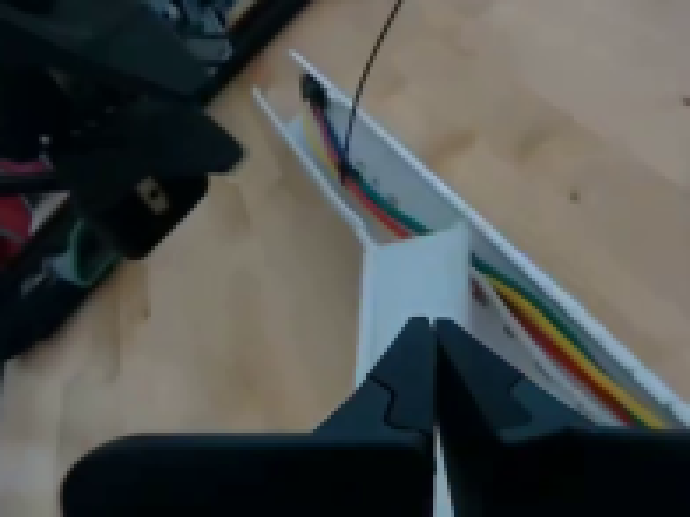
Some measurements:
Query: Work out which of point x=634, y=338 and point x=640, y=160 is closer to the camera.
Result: Point x=634, y=338
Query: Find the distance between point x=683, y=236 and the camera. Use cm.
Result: About 19.8 centimeters
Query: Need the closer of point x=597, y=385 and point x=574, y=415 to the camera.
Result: Point x=574, y=415
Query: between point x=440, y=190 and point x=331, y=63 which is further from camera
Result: Point x=331, y=63
